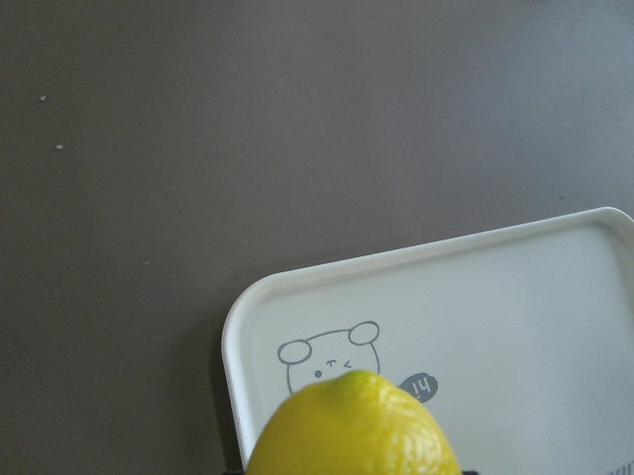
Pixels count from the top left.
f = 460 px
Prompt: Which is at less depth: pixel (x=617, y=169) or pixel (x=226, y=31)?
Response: pixel (x=226, y=31)

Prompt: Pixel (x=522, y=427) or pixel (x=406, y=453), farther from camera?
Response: pixel (x=522, y=427)

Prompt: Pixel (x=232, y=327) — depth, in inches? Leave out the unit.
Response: 8.9

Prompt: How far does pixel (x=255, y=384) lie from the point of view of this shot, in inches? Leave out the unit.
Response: 9.2

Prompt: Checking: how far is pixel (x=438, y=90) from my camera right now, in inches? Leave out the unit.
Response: 12.2

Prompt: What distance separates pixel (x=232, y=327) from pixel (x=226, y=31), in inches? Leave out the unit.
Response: 6.7

